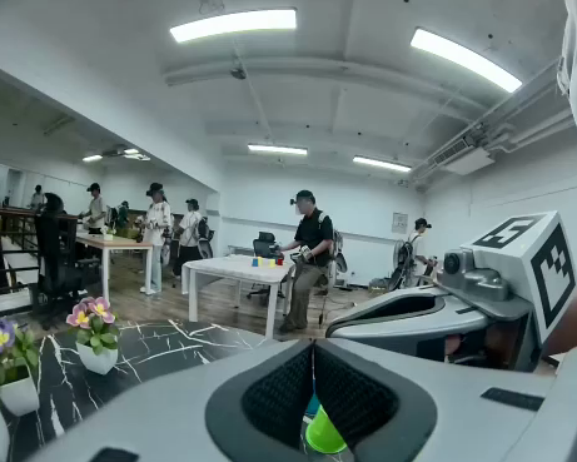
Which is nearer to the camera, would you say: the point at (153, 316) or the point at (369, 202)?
In this photo, of the point at (153, 316) and the point at (369, 202), the one closer to the camera is the point at (153, 316).

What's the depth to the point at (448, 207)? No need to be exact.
The estimated depth of the point at (448, 207) from the camera is 11 ft.

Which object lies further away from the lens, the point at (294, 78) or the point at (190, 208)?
When the point at (294, 78) and the point at (190, 208) are compared by camera distance, the farther is the point at (190, 208).

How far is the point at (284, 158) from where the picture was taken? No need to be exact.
The distance from the camera to the point at (284, 158) is 16 ft.

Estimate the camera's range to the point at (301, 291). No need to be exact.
As far as I can tell, the point at (301, 291) is 7 ft from the camera.

